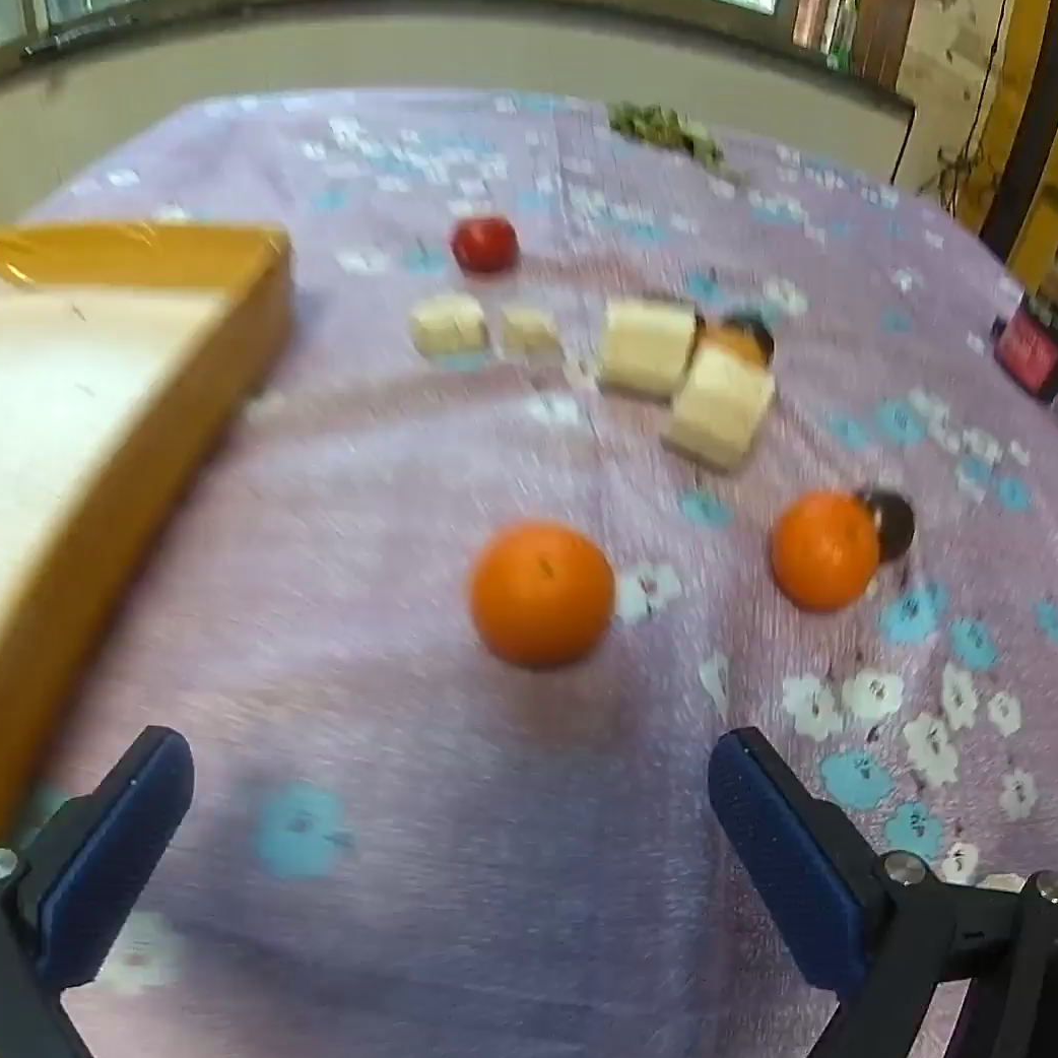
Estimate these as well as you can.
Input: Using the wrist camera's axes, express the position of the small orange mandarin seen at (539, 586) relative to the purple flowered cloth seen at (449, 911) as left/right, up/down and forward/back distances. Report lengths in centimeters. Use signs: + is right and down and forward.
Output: [2.0, -6.9, 2.2]
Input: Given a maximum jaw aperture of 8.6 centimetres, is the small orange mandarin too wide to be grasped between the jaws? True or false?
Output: false
